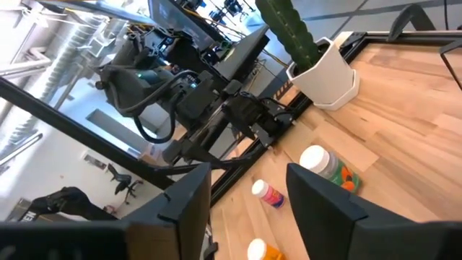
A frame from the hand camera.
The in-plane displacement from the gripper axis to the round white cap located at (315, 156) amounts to 13.8 cm to the right and 12.5 cm down.
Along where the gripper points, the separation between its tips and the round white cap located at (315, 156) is 26.8 cm.
